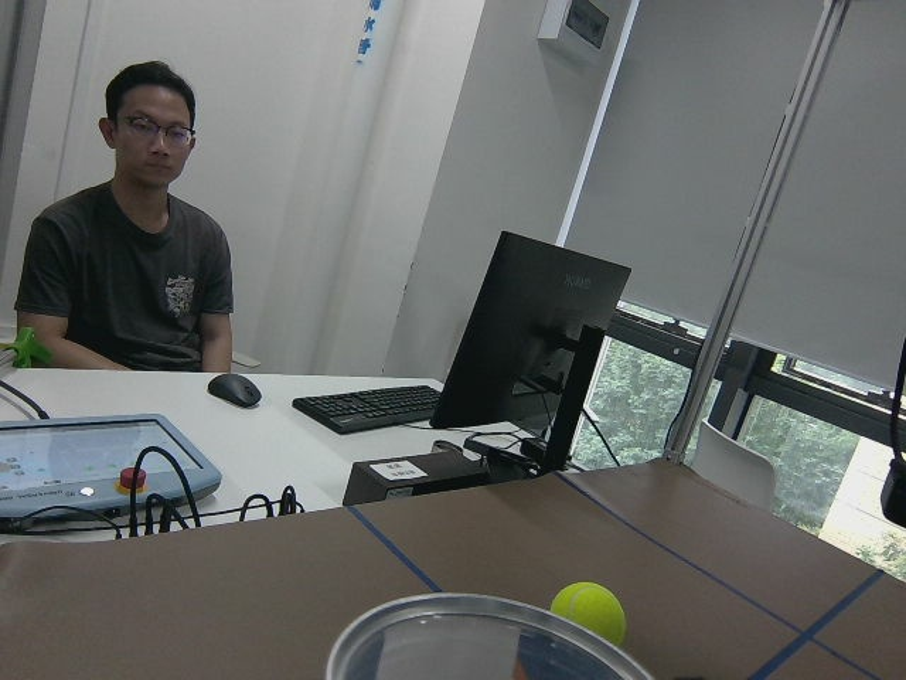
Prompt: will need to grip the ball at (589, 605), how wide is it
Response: 39 millimetres

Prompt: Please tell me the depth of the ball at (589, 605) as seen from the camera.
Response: 588 millimetres

